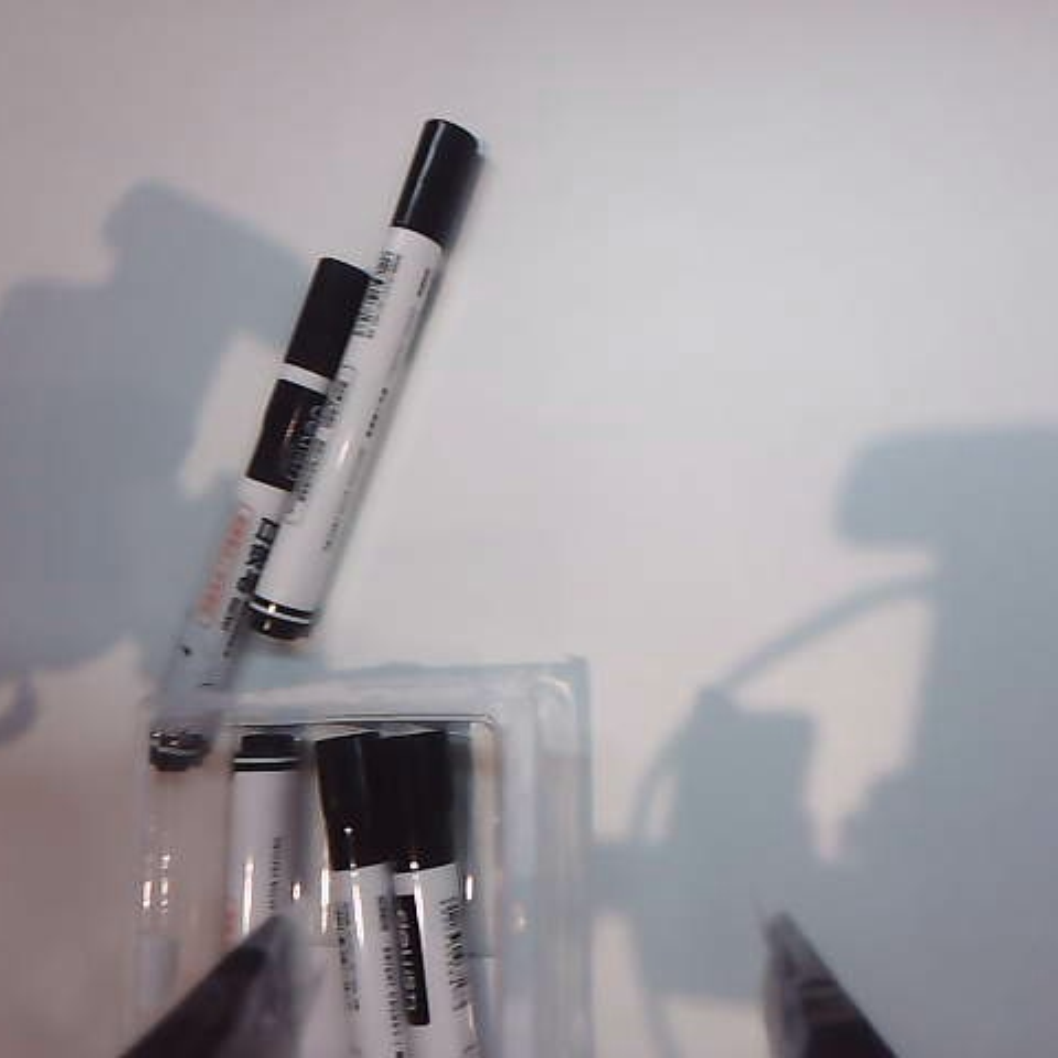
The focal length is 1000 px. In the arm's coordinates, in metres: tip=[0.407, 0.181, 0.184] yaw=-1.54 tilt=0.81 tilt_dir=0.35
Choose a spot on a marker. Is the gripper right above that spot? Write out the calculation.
Marker: pixel (331, 483)
Going straight down, the gripper lands at: (789, 817)
Offset right in the picture ≈ -0.117 m
Offset up in the picture ≈ 0.082 m
Picture right, in the arm's axes = (cos(yaw), sin(yaw)) = (cos(-1.54), sin(-1.54)) = (0.031, -1.000)
Picture up, in the arm's axes = (-sin(yaw), cos(yaw)) = (1.000, 0.031)
Move = offset right · picture right + offset up · picture up = -0.117 · (0.031, -1.000) + 0.082 · (1.000, 0.031) = (0.078, 0.120) m
Goal = tip + move = (0.407, 0.181) + (0.078, 0.120) = (0.485, 0.301) m
Length of the move = √(0.078² + 0.120²) = 0.143 m
Lined up (within 0.02 m)? 0.143 ≥ 0.02, so no
